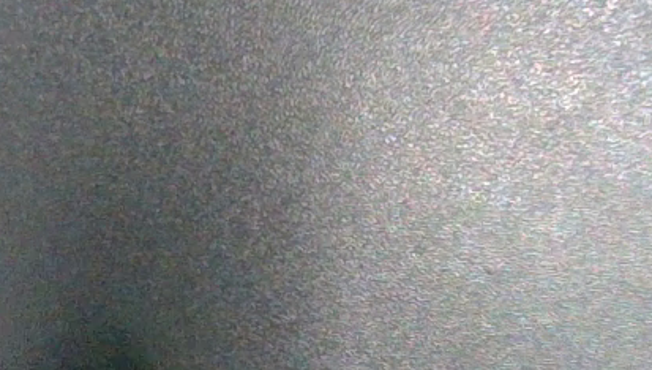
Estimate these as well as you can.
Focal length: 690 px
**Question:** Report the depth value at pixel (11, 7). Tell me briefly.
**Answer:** Pixel (11, 7) sits 67 millimeters from the camera.

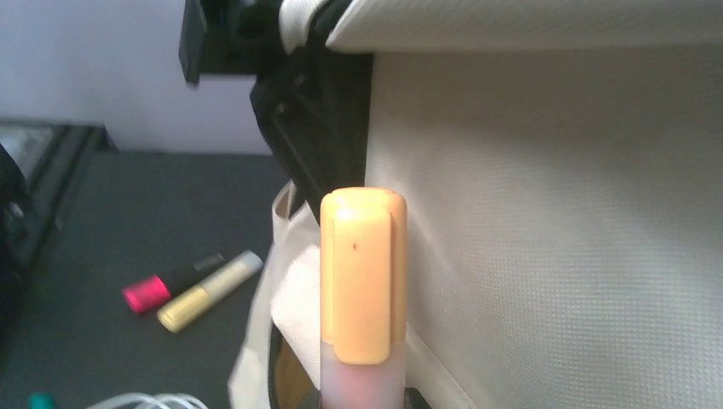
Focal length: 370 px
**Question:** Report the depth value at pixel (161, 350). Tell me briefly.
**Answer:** Pixel (161, 350) sits 329 millimeters from the camera.

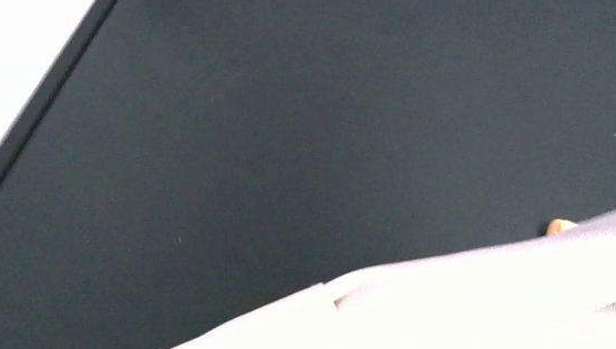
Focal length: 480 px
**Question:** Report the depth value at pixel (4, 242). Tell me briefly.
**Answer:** Pixel (4, 242) sits 378 millimeters from the camera.

